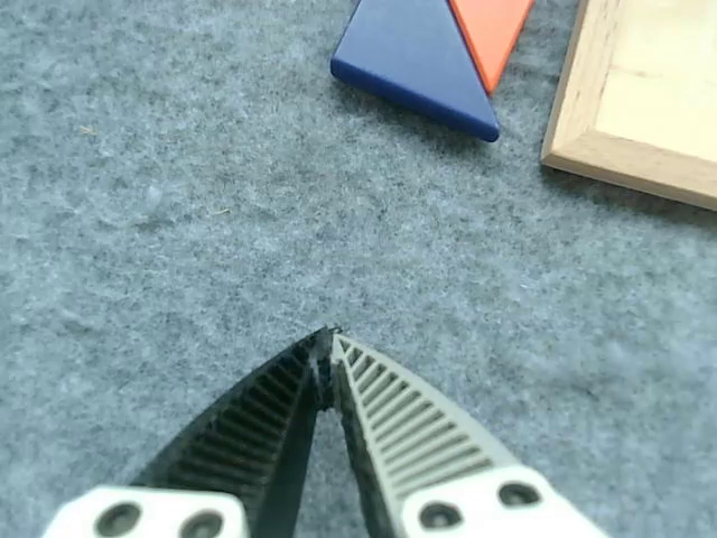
How far from the dark blue triangle at <417, 57> is the orange triangle at <494, 28>?
Somewhere around 2.1cm.
is the surface at <475, 182> further away than 30cm from cam
(Y/N)
N
Need the farther of the surface at <447, 258> and the surface at <562, 521> from the camera.
It would be the surface at <447, 258>.
Taking depth into account, what's the distance between the surface at <267, 53> and the surface at <651, 323>?
About 12.4cm, straight-line.
Where along the depth axis is the dark blue triangle at <417, 57>, counting from the camera?
12.9cm, roughly.
Estimate depth: the orange triangle at <494, 28>.
It's roughly 12.9cm from the lens.
Can you tell how far the surface at <64, 453> is from the camera?
Its depth is about 13.3cm.
how far is the surface at <475, 182> from the surface at <562, 521> in real life
They're about 8.8cm apart.
